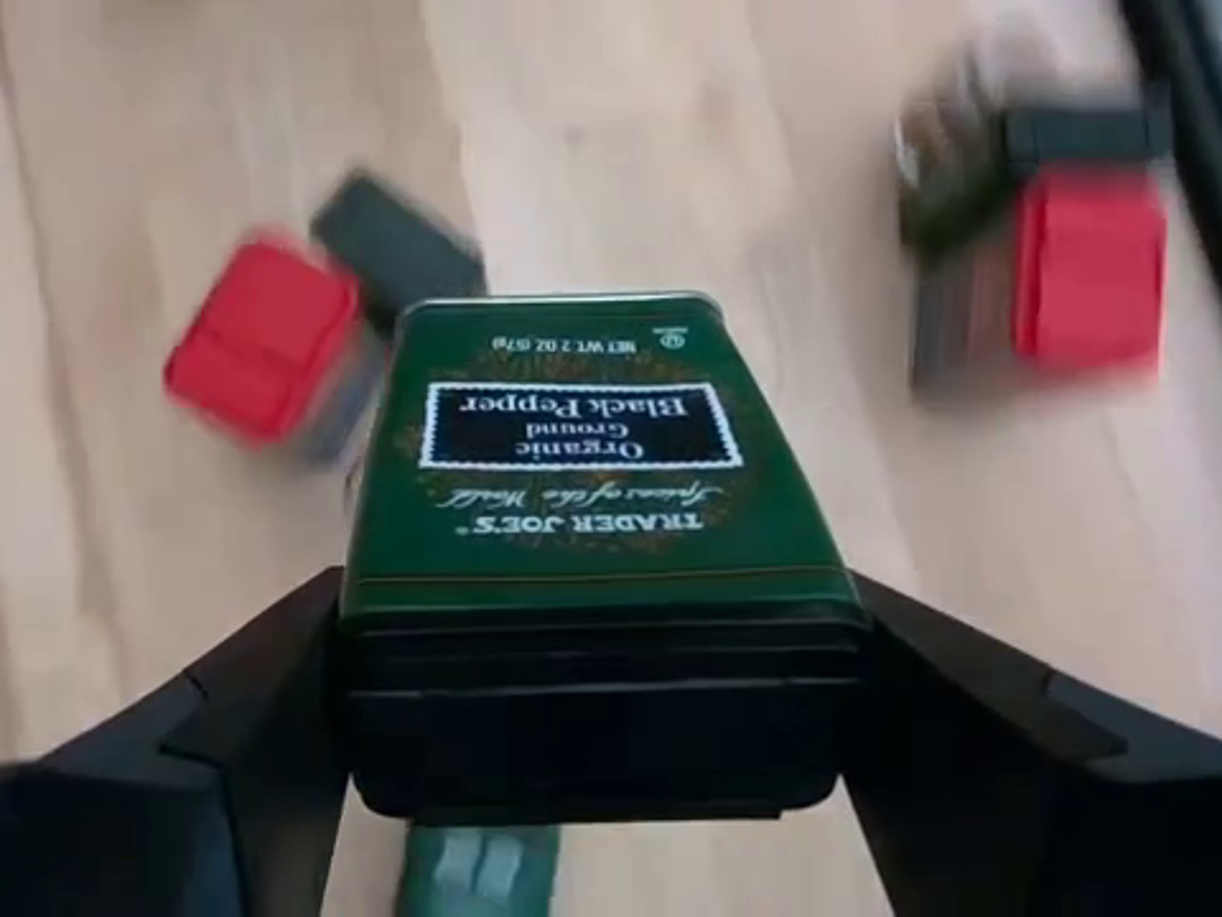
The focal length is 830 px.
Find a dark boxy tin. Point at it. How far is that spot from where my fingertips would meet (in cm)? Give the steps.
Where the fingertips would meet: pixel (590, 604), depth ≈ 10.9 cm
Dark boxy tin: pixel (599, 582), depth ≈ 8.5 cm
Ahead = object depth − fingertip depth = 8.5 − 10.9 = -2.4 cm
Right of the fingertips ≈ -0.1 cm
Down from the fingertips ≈ -0.6 cm
Straight-line distance = √(ahead² + right² + down²) = √((-2.4)² + (-0.1)² + (-0.6)²) = 2.5 cm
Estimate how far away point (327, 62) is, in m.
0.366
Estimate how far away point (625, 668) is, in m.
0.083
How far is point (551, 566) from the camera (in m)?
0.086
